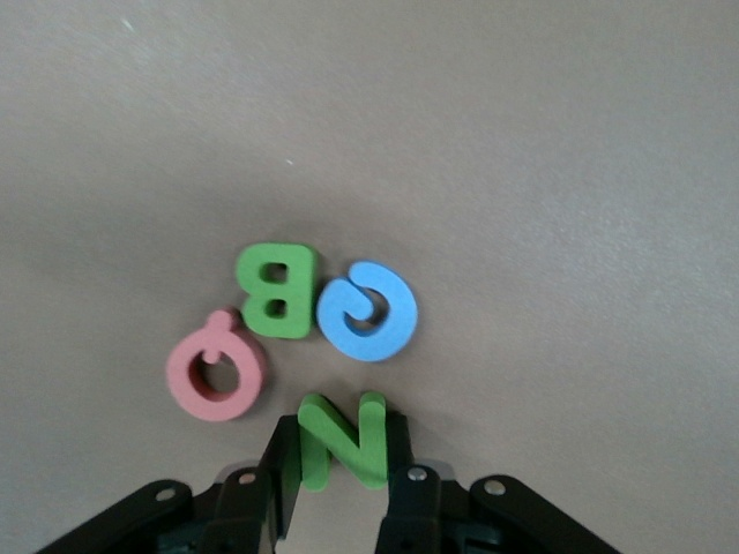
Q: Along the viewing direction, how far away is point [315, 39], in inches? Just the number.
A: 5.7
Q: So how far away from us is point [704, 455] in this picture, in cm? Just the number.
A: 15.4
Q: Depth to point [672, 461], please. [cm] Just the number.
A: 15.5
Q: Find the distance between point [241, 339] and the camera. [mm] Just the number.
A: 149
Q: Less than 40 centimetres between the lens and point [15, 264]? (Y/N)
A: Y
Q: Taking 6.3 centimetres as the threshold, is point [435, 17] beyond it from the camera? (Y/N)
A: Y
